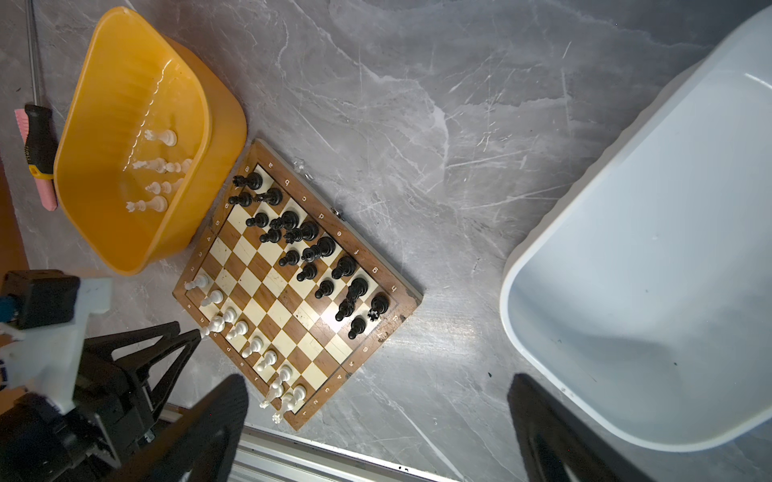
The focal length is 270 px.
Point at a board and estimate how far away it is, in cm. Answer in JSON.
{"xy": [274, 302], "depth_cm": 31.9}
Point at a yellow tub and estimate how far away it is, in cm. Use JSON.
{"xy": [146, 86], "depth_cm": 32.2}
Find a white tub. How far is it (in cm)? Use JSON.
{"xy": [636, 307], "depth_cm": 22.6}
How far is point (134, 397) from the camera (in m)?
0.22
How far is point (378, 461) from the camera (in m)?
0.34
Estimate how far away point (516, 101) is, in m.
0.23
